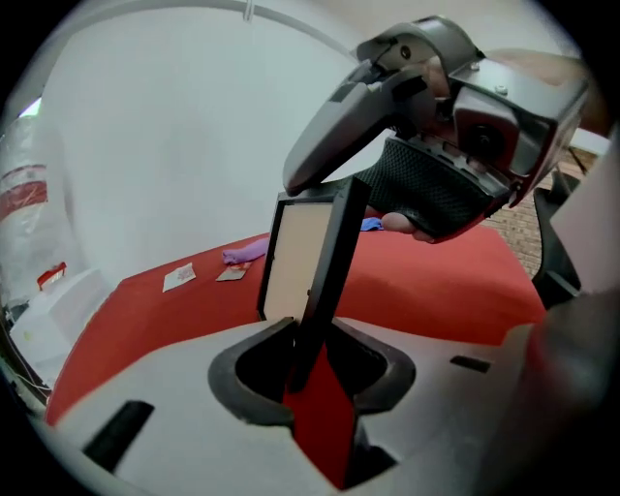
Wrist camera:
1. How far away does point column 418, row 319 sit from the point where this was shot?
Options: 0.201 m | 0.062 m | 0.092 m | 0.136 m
0.136 m
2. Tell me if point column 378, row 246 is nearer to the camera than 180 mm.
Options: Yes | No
No
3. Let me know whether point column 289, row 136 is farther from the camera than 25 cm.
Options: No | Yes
Yes
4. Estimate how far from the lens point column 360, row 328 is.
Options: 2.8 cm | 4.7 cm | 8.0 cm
8.0 cm
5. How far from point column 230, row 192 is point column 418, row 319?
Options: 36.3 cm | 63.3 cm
63.3 cm
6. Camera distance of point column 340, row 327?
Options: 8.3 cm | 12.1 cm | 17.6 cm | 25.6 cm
8.3 cm
